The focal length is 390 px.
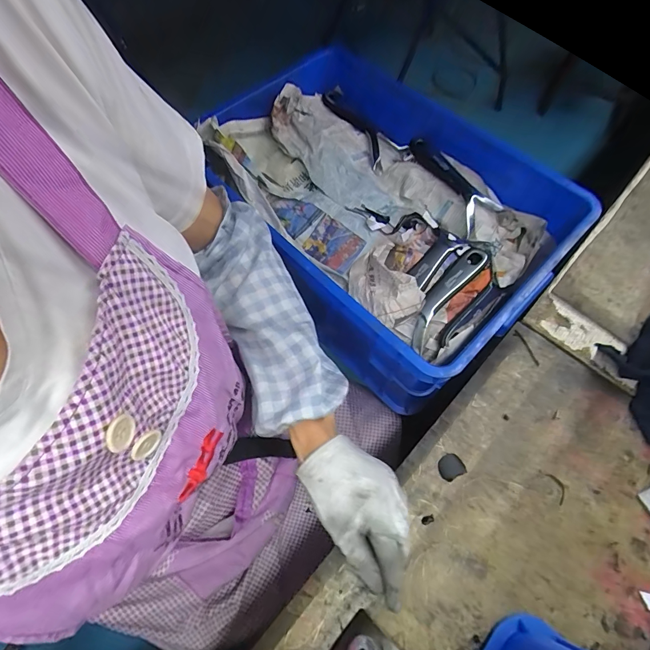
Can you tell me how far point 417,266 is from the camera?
1.726ft

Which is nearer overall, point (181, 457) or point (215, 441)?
point (181, 457)

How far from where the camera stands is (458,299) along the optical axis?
51.7 centimetres

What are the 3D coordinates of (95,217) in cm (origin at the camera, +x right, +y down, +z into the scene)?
(-12.4, -5.8, 21.1)

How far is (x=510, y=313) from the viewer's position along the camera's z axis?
1.463ft

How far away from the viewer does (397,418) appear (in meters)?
0.588

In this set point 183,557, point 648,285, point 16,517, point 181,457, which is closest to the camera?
point 16,517

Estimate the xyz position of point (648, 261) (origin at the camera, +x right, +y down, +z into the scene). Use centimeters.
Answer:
(42.0, -8.2, 50.6)

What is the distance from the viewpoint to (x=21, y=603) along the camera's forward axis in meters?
0.207

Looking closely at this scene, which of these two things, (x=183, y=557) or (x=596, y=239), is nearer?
(x=183, y=557)

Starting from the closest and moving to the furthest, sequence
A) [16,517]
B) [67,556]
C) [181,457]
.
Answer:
[16,517] < [67,556] < [181,457]

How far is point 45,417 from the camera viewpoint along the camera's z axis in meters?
0.206

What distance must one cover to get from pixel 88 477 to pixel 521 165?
597 mm

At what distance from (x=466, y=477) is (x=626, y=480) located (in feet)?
0.526

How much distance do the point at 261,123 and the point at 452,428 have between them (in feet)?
1.780

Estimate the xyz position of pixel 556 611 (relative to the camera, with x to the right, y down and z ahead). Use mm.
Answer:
(203, 251, 342)

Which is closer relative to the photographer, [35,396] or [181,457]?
[35,396]

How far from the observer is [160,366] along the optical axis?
237mm

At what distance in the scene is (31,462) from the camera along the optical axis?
0.176 meters

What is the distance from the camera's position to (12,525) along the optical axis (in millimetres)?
183

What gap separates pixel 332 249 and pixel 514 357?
0.270 meters

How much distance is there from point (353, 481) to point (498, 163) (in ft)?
1.625

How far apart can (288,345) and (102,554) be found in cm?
19.8
